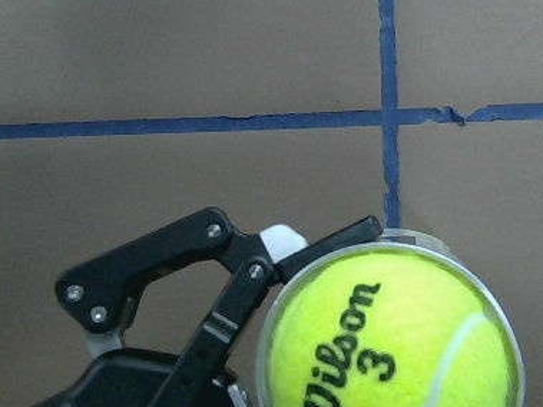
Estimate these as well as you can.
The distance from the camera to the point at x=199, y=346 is 0.22 m.
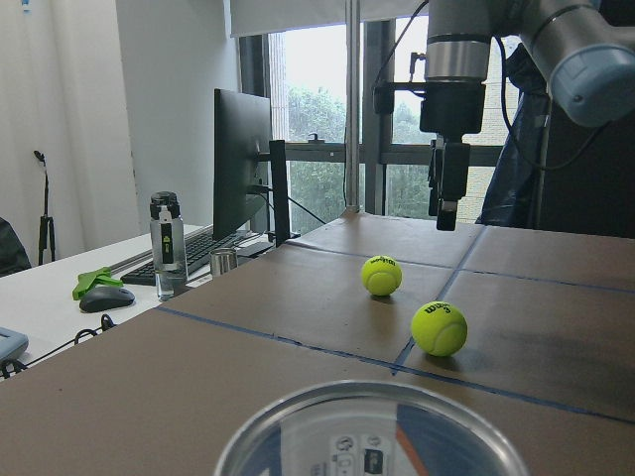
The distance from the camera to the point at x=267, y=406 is 0.49 m.
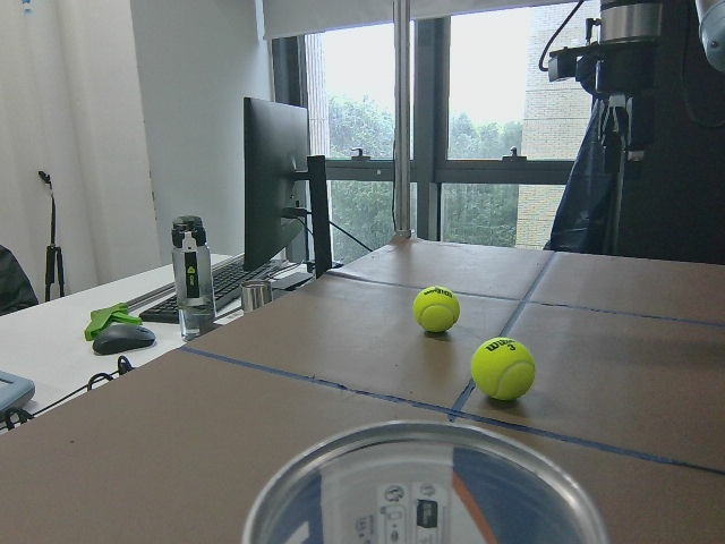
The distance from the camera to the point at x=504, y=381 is 0.56 m.
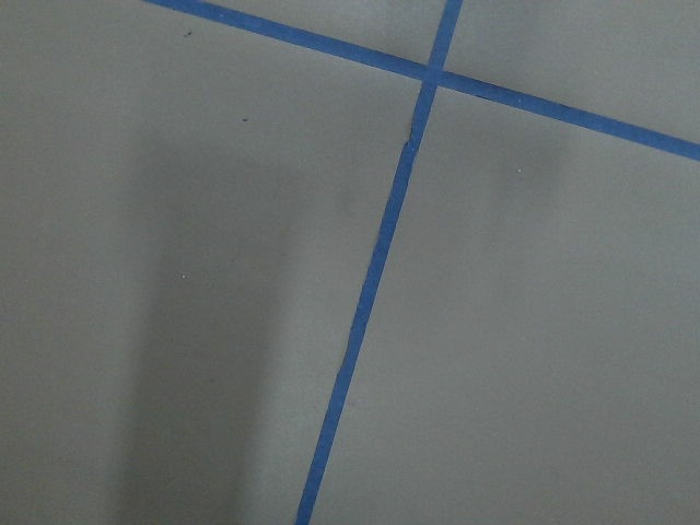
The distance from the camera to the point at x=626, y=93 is 0.33 m.
